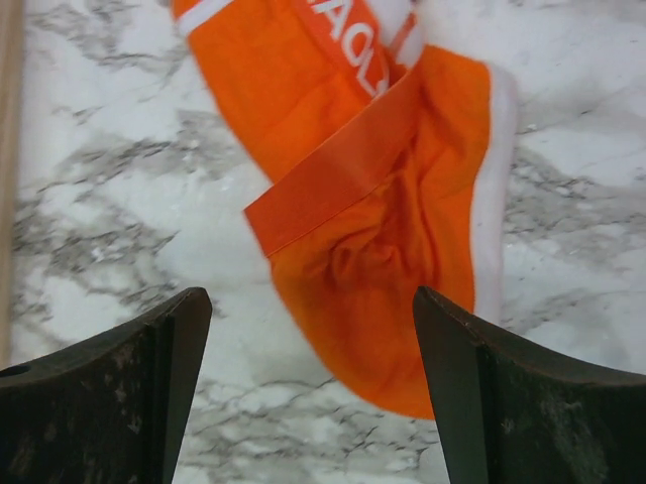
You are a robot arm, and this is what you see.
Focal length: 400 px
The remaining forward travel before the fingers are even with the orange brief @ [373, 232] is four centimetres.
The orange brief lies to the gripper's right.
